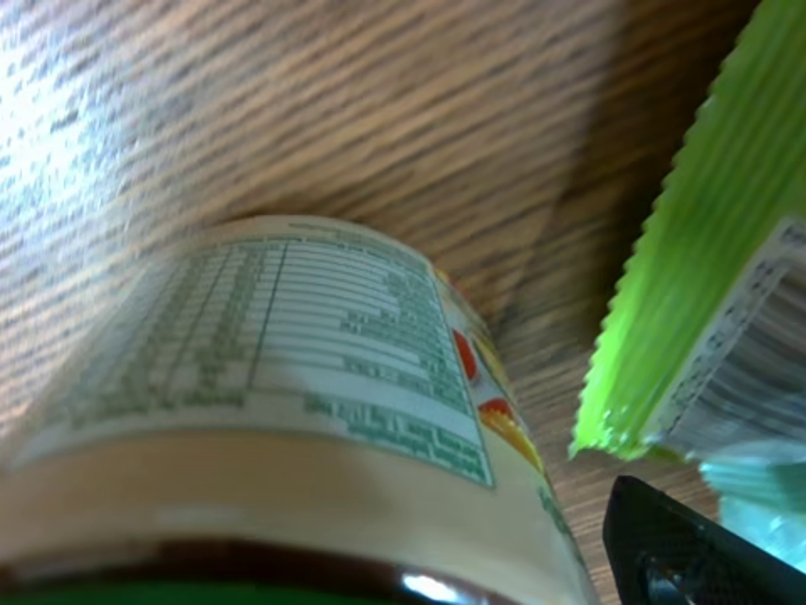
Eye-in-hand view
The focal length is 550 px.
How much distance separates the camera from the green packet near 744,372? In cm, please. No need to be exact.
Depth: 7cm.
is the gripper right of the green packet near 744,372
no
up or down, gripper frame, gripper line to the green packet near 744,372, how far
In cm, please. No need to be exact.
About 3cm up.
